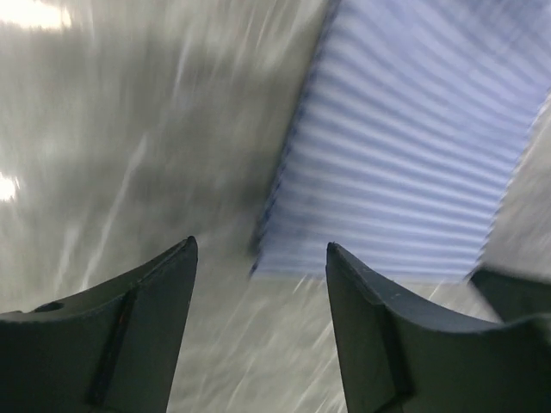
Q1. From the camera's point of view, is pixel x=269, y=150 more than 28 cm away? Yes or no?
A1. no

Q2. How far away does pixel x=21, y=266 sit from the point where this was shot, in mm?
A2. Its depth is about 149 mm.

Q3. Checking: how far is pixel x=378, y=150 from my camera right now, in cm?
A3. Close to 22.2 cm.

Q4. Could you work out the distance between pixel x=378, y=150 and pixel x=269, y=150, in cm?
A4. It's about 8.1 cm.

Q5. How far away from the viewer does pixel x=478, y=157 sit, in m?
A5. 0.276 m or so.

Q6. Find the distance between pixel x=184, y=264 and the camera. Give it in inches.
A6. It's roughly 5.2 in from the lens.

